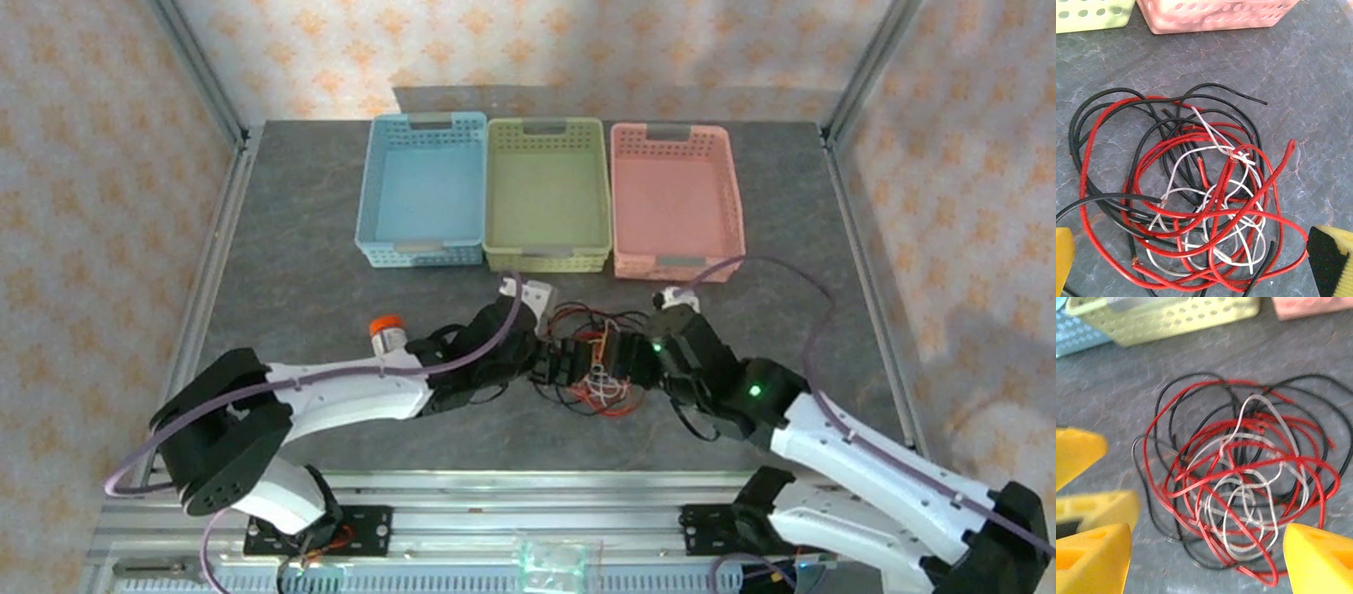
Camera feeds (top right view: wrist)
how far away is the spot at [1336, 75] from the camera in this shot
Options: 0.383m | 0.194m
0.383m
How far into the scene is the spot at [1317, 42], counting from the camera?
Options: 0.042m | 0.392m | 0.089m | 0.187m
0.392m
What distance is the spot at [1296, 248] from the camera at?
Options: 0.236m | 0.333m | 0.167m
0.236m
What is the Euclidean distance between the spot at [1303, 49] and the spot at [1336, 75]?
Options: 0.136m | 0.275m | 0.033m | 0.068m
0.068m
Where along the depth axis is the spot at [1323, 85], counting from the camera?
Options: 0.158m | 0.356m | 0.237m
0.356m
